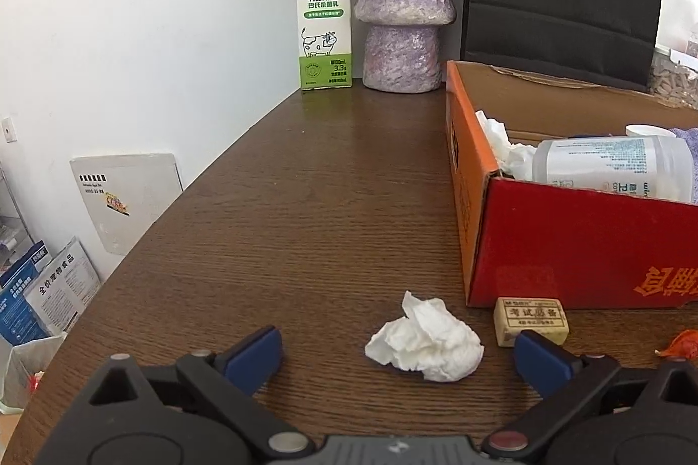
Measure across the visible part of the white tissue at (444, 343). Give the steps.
Real size: about 4.1 cm
Opposite edges: (385, 323), (482, 356)
Size in pixels = sqrt((482 - 385)^2 + (356 - 323)^2) = 102 px
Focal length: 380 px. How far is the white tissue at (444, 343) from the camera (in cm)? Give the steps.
Distance from the camera = focal length * real size / size in pixels = 380 * 4.1 / 102 = 15.3 cm
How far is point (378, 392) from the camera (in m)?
0.14
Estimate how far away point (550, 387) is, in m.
0.10
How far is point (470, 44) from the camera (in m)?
0.41
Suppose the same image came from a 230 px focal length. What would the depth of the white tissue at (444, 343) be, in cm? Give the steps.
Distance from the camera = focal length * real size / size in pixels = 230 * 4.1 / 102 = 9.2 cm
